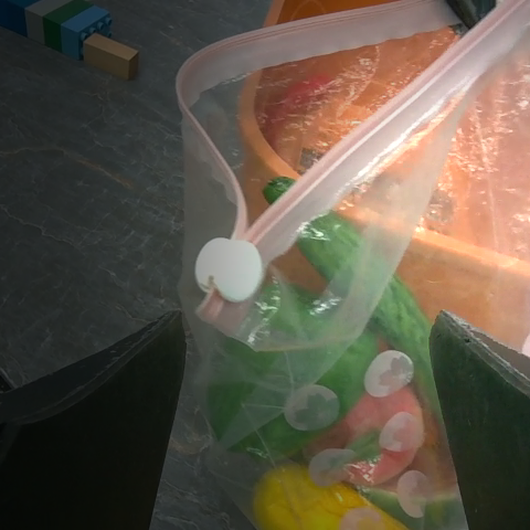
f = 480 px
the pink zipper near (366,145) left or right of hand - Right
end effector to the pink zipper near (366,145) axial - 3 cm
